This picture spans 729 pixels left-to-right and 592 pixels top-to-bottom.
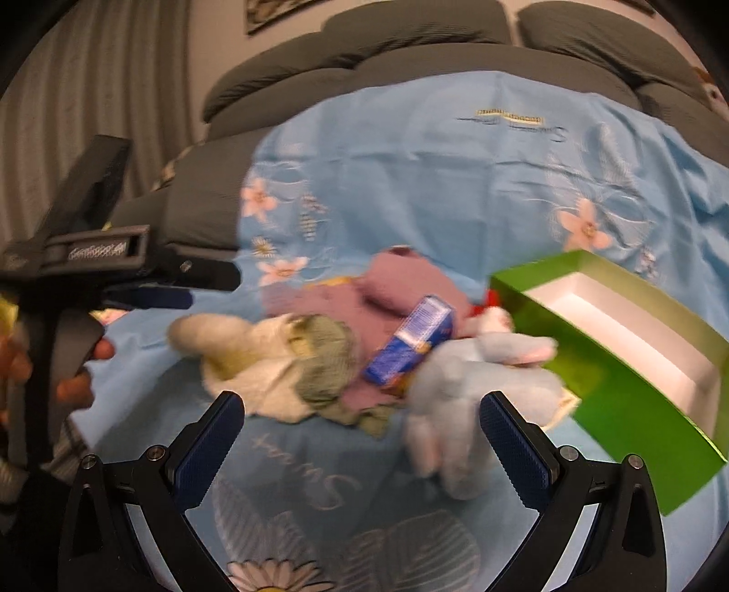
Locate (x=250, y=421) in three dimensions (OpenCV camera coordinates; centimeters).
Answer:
(-11.6, 11.4, 25.9)

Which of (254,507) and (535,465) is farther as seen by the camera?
(254,507)

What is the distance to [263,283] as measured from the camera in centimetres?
49.2

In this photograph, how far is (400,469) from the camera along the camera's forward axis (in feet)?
0.673

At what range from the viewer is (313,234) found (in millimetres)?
571

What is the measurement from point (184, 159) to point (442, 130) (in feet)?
3.179

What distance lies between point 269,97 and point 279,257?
555mm

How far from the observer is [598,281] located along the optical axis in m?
0.274

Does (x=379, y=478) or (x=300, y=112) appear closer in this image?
(x=379, y=478)

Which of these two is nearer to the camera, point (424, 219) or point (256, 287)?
point (424, 219)

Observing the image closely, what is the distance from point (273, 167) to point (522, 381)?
607mm

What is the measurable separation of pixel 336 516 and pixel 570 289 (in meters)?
0.402

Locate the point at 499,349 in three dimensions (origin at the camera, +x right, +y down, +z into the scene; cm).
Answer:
(8.0, 2.3, 15.0)

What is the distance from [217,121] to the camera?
800 mm

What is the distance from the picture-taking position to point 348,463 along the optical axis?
215 millimetres

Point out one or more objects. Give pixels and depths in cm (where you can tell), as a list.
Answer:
- small cream packet (562,402)
- grey plush toy (474,391): 13.0 cm
- open green box (628,355)
- blue carton (410,342): 19.0 cm
- green cloth (328,364)

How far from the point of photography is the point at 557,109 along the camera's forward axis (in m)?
0.247

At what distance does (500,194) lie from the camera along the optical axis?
0.332 m
